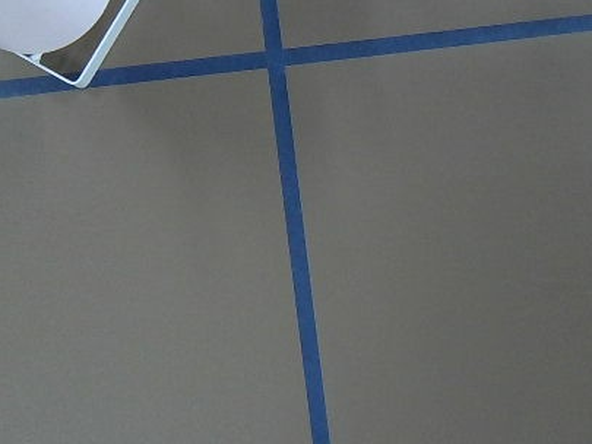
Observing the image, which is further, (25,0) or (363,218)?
(363,218)

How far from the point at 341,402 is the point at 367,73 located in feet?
0.630

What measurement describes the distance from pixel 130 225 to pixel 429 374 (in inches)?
7.60

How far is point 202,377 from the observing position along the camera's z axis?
0.399 meters

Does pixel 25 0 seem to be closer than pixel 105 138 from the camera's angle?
Yes

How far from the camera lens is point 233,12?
39.2 cm

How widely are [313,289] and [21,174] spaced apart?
7.10 inches

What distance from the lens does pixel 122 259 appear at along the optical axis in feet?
1.304

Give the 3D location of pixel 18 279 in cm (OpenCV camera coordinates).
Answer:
(-15.9, 3.3, 39.9)

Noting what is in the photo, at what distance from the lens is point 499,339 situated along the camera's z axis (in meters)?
0.396

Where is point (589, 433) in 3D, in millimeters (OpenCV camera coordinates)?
(172, 124, 398)

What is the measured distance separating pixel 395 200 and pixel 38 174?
20.6cm

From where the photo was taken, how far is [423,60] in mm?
391

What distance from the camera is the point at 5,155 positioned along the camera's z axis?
1.300ft

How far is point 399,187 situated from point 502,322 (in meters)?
0.099

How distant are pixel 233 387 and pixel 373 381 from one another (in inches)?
3.20

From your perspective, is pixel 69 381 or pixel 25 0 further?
pixel 69 381

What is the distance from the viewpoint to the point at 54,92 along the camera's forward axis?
39.5 cm

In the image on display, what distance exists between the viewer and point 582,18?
1.277ft

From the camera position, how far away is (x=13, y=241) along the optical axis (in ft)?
1.305

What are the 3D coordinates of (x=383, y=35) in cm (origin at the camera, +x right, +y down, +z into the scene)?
(5.1, -10.9, 39.1)
